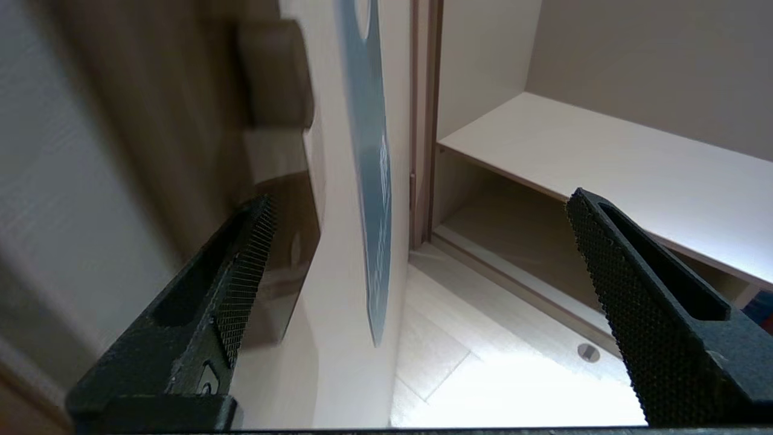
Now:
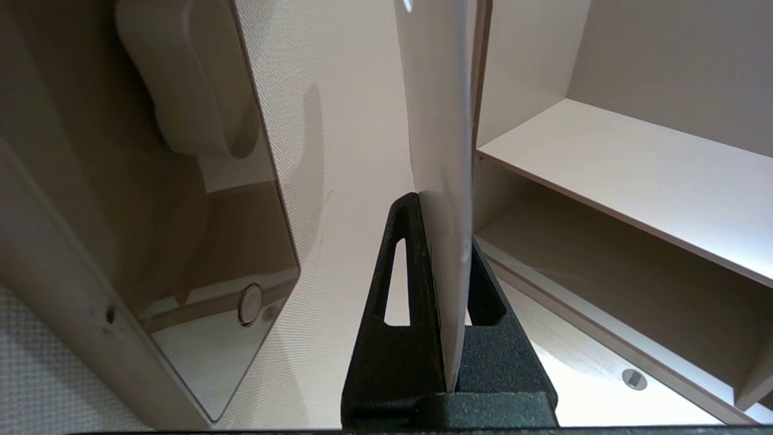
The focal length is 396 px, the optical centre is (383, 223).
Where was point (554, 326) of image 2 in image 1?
[517, 308]
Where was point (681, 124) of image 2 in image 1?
[627, 114]
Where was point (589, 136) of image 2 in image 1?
[543, 127]
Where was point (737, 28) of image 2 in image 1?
[669, 25]
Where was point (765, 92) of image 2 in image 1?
[696, 84]
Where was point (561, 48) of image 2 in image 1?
[515, 44]
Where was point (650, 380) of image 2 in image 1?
[602, 353]
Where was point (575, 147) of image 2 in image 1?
[530, 137]
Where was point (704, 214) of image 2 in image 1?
[643, 196]
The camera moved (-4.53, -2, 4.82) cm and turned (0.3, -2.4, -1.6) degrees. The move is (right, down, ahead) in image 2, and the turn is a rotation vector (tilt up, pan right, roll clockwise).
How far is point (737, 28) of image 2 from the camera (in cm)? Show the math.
In image 1: (669, 25)
Lens distortion: too large to triangulate
Estimated depth ≈ 90.6 cm
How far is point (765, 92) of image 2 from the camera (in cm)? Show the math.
In image 1: (696, 84)
Lens distortion: too large to triangulate
Estimated depth ≈ 93.7 cm
